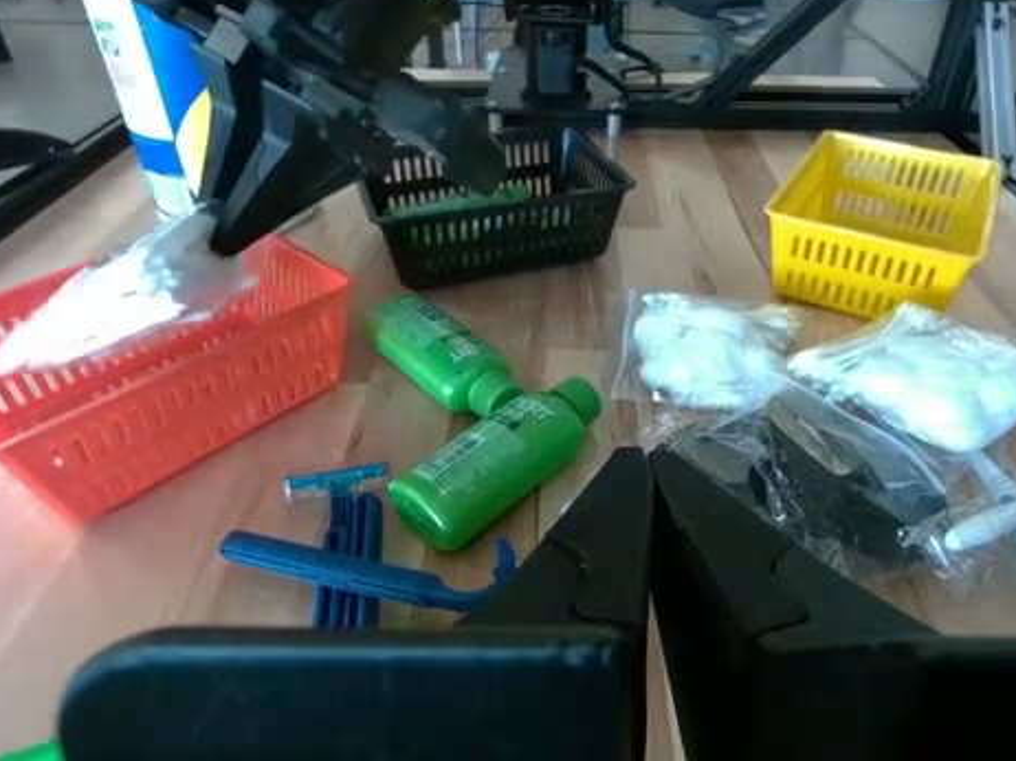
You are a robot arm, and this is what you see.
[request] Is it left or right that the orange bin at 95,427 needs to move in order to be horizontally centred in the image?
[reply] right
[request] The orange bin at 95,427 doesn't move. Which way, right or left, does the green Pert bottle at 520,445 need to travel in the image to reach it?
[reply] left
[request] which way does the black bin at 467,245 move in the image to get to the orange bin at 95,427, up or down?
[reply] down
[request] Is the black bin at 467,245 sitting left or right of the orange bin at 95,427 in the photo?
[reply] right
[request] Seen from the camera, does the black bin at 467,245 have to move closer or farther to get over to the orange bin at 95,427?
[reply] closer
